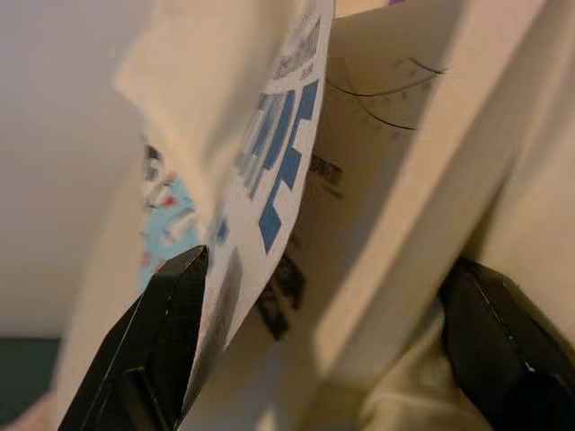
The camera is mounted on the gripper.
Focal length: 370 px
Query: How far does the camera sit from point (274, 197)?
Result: 91 millimetres.
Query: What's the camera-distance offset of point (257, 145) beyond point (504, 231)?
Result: 53 millimetres.
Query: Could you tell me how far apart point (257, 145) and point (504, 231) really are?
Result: 88 millimetres.
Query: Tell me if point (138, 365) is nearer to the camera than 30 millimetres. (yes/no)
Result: No.
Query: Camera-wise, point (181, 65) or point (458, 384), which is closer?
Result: Point (458, 384).
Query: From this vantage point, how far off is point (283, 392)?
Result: 85 millimetres.
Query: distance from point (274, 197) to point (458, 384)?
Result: 62 millimetres.
